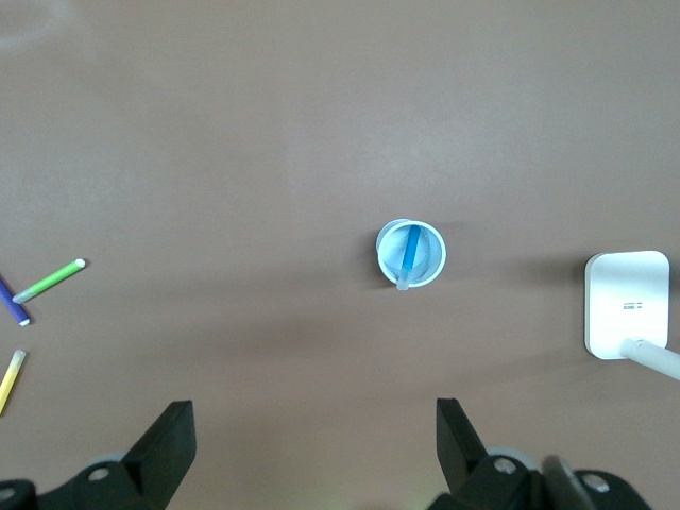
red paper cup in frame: NO
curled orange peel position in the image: not in this picture
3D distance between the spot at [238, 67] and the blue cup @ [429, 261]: 41 cm
